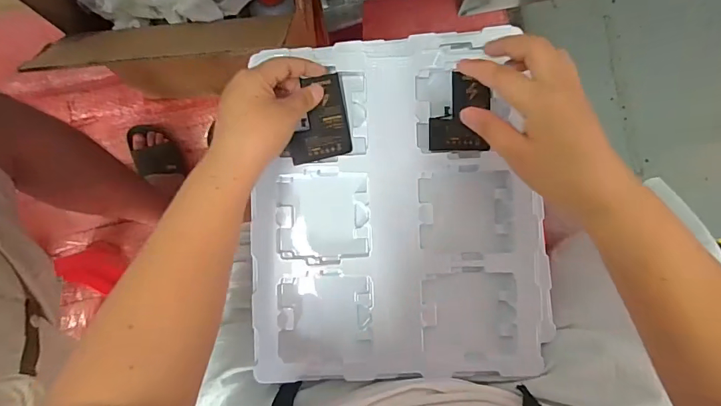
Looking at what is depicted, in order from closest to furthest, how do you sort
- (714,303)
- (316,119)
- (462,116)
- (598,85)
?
1. (714,303)
2. (462,116)
3. (316,119)
4. (598,85)

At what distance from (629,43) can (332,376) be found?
3.339ft

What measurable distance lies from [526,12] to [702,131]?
0.515 metres

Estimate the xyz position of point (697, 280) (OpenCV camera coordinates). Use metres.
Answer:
(0.206, 0.047, 0.262)

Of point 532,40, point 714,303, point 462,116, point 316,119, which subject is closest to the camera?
point 714,303

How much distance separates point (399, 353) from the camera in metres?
0.414

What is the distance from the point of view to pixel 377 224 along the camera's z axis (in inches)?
16.41

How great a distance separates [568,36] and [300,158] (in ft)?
2.849

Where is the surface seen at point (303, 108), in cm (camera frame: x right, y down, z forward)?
(-5.0, -8.4, 37.8)

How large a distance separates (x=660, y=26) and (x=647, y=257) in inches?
40.08

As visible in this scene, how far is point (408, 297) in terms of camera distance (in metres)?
0.419

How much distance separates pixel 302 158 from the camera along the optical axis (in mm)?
410

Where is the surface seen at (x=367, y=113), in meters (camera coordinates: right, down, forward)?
(0.007, -0.087, 0.418)

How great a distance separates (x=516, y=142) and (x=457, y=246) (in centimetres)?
14.6

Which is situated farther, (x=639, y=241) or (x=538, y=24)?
(x=538, y=24)

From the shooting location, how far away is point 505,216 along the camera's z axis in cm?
42.1

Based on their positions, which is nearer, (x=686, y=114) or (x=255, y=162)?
(x=255, y=162)

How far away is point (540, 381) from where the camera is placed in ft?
1.394

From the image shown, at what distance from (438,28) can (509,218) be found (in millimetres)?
676

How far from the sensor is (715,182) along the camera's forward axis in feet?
3.333

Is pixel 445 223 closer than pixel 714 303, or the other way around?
pixel 714 303

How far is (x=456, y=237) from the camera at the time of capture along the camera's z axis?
423mm

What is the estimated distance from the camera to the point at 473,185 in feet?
1.391
